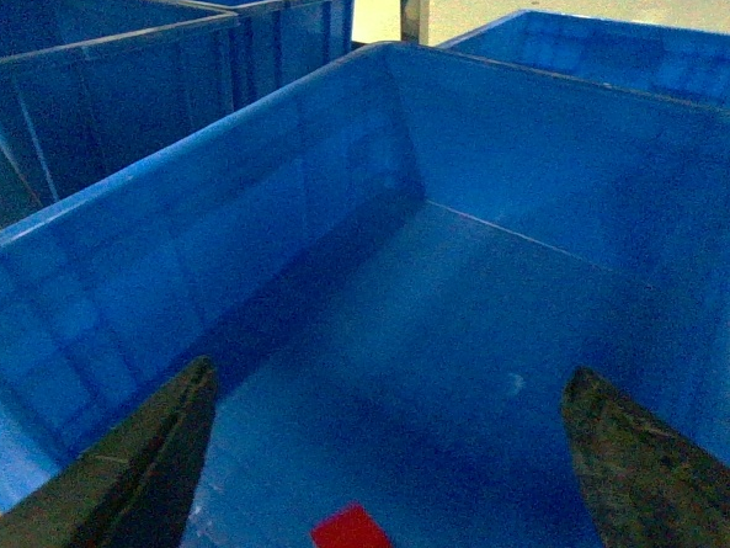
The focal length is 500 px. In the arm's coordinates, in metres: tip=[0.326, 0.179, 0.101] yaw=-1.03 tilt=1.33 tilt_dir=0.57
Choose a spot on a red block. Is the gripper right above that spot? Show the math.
Red block: pixel (348, 530)
Where the gripper would land: below the picture
Error right in the picture ≈ -0.032 m
Error up in the picture ≈ 0.044 m
Picture right, in the arm's axes = (cos(yaw), sin(yaw)) = (cos(-1.03), sin(-1.03)) = (0.515, -0.857)
Picture up, in the arm's axes = (-sin(yaw), cos(yaw)) = (0.857, 0.515)
Move = error right × picture right + error up × picture up = -0.032 × (0.515, -0.857) + 0.044 × (0.857, 0.515) = (0.021, 0.050) m
Target = tip + move = (0.326, 0.179) + (0.021, 0.050) = (0.347, 0.229) m
Length of the move = √(0.021² + 0.050²) = 0.054 m
Lined up (within 0.02 m)? 0.054 ≥ 0.02, so no
